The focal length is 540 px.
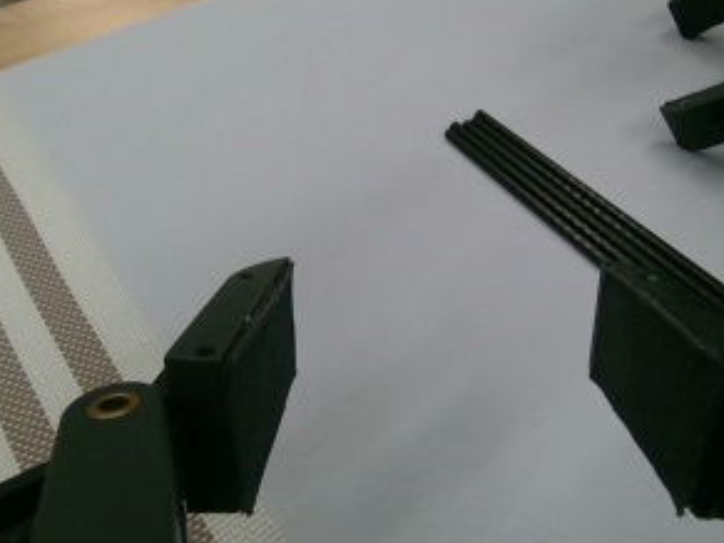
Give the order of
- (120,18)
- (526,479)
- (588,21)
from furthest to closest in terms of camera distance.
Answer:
(120,18)
(588,21)
(526,479)

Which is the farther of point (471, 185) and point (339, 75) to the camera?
point (339, 75)

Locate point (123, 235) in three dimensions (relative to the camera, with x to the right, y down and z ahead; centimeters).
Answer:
(-8.8, -1.3, 20.6)

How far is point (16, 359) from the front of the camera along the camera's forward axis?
17.9 centimetres

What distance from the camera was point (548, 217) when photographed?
202 mm

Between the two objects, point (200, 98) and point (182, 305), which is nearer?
point (182, 305)

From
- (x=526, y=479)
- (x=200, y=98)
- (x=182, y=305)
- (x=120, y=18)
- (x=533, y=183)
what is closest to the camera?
(x=526, y=479)

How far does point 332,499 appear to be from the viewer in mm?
153

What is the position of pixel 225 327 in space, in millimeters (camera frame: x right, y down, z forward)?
(-20, 8, 79)

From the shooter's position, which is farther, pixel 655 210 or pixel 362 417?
pixel 655 210

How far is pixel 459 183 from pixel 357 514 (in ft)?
0.42

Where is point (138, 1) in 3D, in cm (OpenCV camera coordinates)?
(-13.3, -16.1, 32.8)

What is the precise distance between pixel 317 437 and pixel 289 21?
21.4 cm

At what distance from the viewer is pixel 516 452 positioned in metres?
0.16

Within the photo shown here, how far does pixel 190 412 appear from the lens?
0.07 m

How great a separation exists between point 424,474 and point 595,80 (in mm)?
202

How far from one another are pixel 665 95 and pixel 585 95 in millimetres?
39

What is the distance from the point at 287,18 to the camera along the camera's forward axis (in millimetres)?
280

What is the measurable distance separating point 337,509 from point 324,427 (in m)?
0.02

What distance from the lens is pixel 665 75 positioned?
254 mm

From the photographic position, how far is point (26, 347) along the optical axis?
0.18 m

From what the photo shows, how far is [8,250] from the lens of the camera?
0.20 metres
